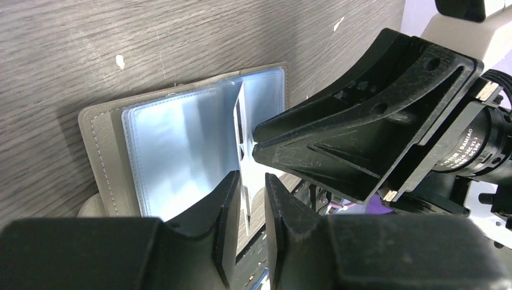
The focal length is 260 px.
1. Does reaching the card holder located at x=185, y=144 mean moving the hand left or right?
left
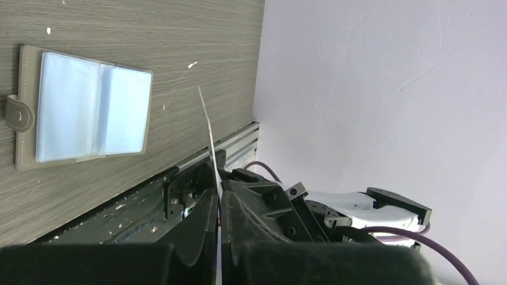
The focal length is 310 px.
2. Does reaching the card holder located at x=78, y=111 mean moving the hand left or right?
left
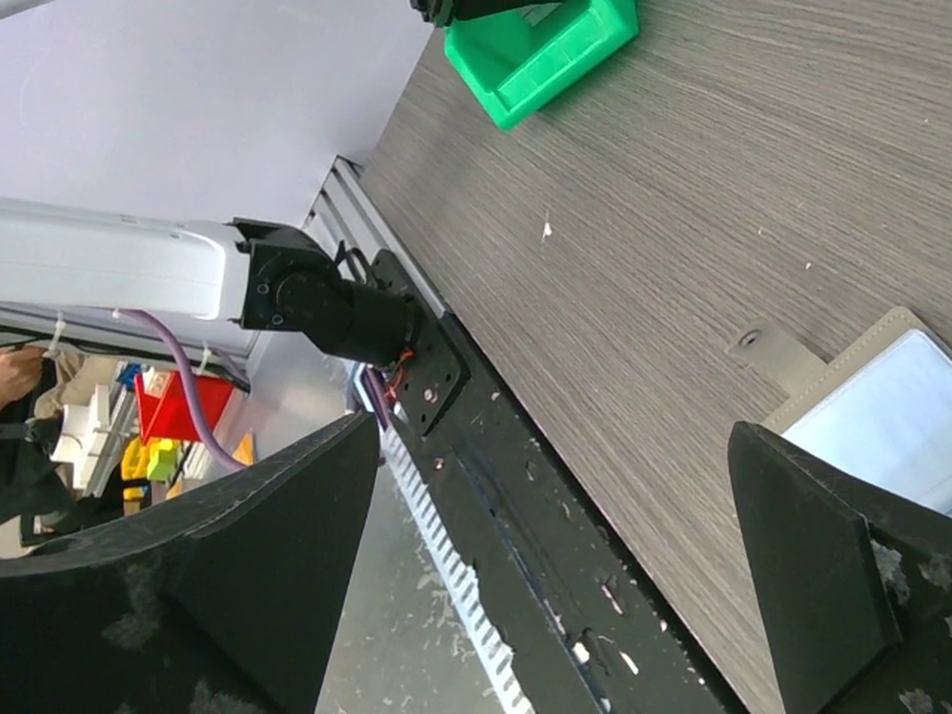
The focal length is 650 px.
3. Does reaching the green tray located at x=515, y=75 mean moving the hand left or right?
left
